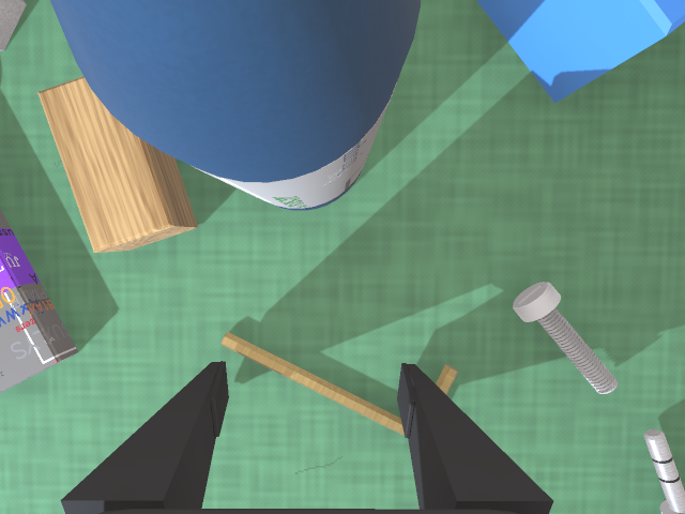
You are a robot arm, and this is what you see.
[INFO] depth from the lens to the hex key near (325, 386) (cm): 16
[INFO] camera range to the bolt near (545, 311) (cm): 15
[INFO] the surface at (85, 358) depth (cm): 17
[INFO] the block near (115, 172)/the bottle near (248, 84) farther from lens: block
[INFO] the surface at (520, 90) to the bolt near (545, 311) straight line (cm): 8
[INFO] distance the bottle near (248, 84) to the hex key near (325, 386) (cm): 13
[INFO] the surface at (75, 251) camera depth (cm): 16
